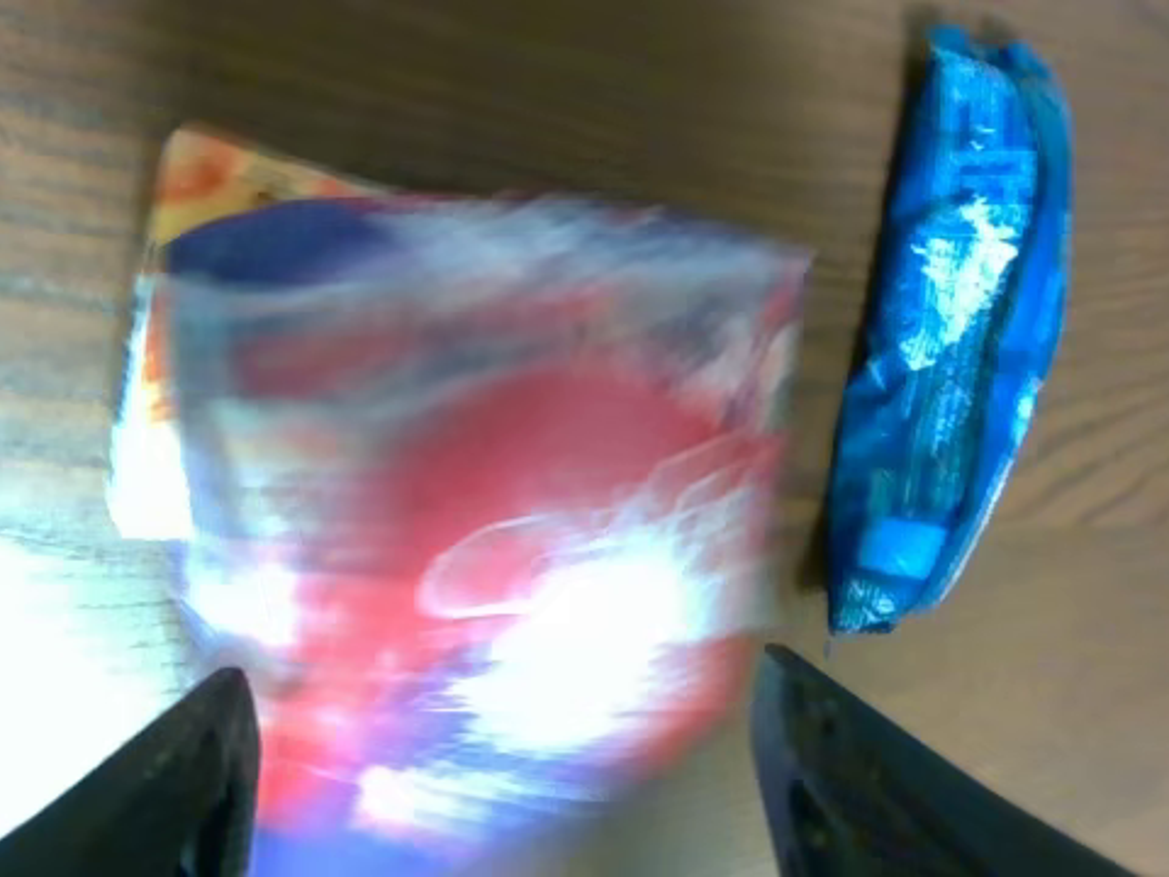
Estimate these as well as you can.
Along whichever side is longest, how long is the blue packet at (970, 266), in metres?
Approx. 0.183 m.

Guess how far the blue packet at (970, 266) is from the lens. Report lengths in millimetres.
Approx. 231 mm.

